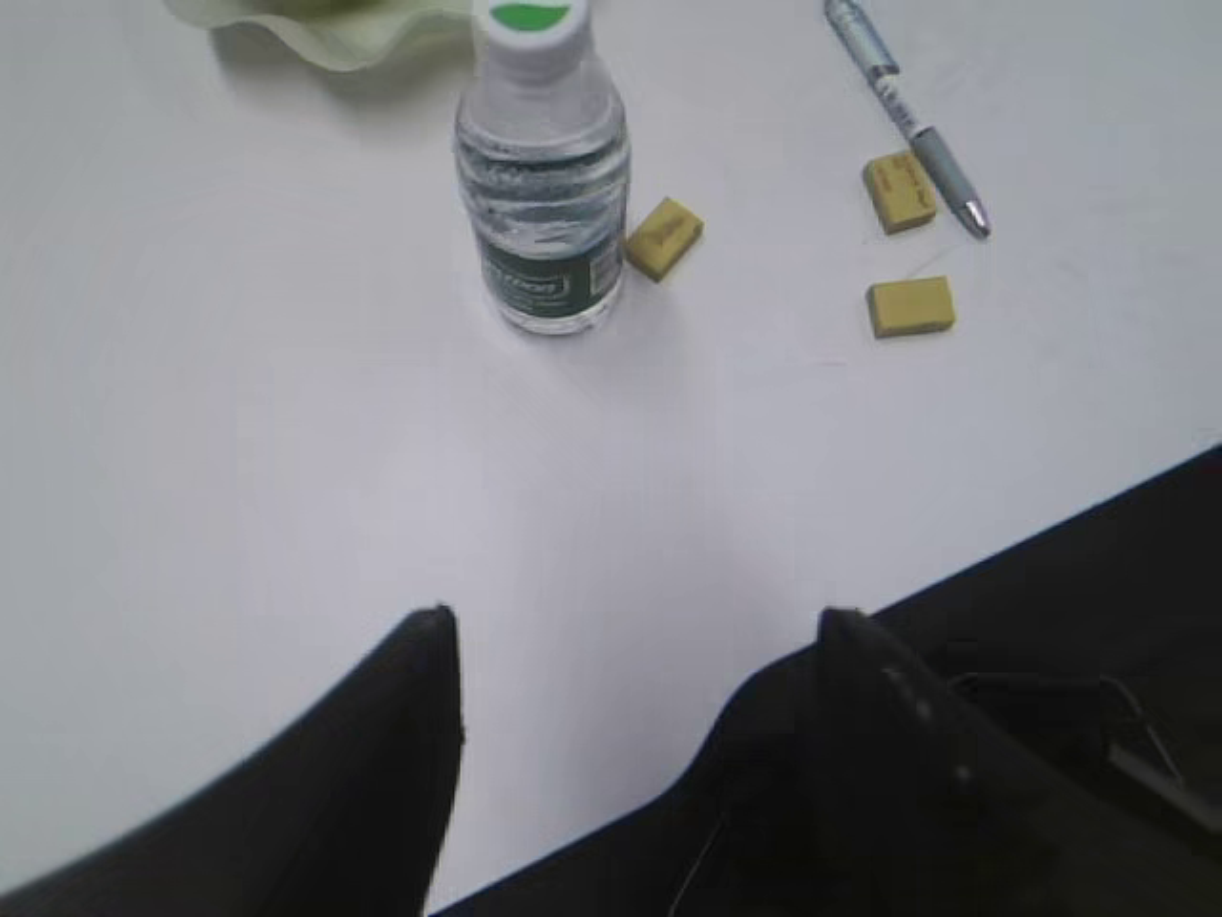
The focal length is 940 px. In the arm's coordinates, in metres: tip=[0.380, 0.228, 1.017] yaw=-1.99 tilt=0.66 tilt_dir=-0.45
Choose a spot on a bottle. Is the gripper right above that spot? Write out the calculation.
Bottle: pixel (541, 132)
Going straight down, the gripper lands at: (604, 702)
Error right in the image ≈ -0.022 m
Error up in the image ≈ 0.157 m
Image right, in the arm's axes = (cos(yaw), sin(yaw)) = (cos(-1.99), sin(-1.99)) = (-0.407, -0.913)
Image up, in the arm's axes = (-sin(yaw), cos(yaw)) = (0.913, -0.407)
Move = error right × image right + error up × image up = -0.022 × (-0.407, -0.913) + 0.157 × (0.913, -0.407) = (0.152, -0.044) m
Target = tip + move = (0.380, 0.228) + (0.152, -0.044) = (0.532, 0.184) m
Length of the move = √(0.152² + (-0.044)²) = 0.158 m
Lined up (within 0.02 m)? 0.158 ≥ 0.02, so no
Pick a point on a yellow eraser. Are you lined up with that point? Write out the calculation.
Yellow eraser: pixel (673, 228)
Going straight down, the gripper lands at: (604, 702)
Error right in the image ≈ 0.027 m
Error up in the image ≈ 0.193 m
Image right, in the arm's axes = (cos(yaw), sin(yaw)) = (cos(-1.99), sin(-1.99)) = (-0.407, -0.913)
Image up, in the arm's axes = (-sin(yaw), cos(yaw)) = (0.913, -0.407)
Move = error right × image right + error up × image up = 0.027 × (-0.407, -0.913) + 0.193 × (0.913, -0.407) = (0.165, -0.103) m
Target = tip + move = (0.380, 0.228) + (0.165, -0.103) = (0.545, 0.125) m
Length of the move = √(0.165² + (-0.103)²) = 0.195 m
Lined up (within 0.02 m)? 0.195 ≥ 0.02, so no
